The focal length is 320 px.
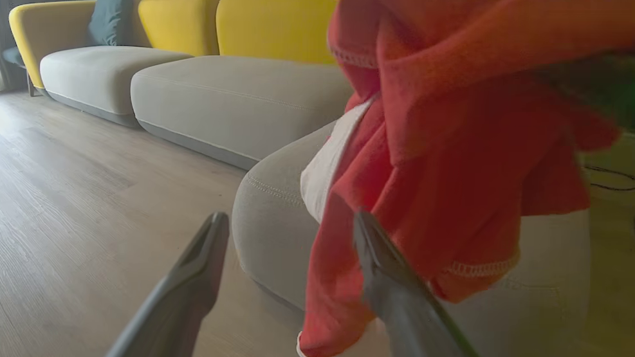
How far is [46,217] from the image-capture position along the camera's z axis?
100.7 cm

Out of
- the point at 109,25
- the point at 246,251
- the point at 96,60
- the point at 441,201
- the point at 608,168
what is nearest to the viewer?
the point at 441,201

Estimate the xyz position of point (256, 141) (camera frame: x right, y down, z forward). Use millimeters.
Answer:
(-221, -133, 1113)

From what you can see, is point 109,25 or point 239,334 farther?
point 109,25

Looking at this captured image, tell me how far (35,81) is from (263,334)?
2644 mm

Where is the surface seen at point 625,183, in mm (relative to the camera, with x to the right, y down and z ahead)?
(1183, 17, 1229)

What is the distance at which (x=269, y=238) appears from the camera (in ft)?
1.85

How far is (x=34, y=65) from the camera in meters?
2.08

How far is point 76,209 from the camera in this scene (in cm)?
104.8

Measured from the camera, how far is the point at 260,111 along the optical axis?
1053 mm

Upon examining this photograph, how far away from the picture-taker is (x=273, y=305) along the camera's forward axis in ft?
2.40

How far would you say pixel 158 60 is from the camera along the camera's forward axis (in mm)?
1624

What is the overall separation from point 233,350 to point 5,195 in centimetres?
117.7

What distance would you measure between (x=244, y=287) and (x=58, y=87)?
81.24 inches

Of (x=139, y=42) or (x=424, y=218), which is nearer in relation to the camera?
(x=424, y=218)

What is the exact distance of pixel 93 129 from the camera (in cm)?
168.1

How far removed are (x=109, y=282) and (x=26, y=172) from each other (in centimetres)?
92.9

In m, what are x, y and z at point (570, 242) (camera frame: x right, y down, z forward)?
(0.337, 0.085, 0.427)

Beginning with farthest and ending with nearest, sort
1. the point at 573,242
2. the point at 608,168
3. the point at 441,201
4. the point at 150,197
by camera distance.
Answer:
the point at 608,168 → the point at 150,197 → the point at 573,242 → the point at 441,201

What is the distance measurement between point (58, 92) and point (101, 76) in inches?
27.34

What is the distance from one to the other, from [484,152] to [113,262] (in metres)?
0.98

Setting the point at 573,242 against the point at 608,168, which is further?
the point at 608,168

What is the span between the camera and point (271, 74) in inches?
47.14
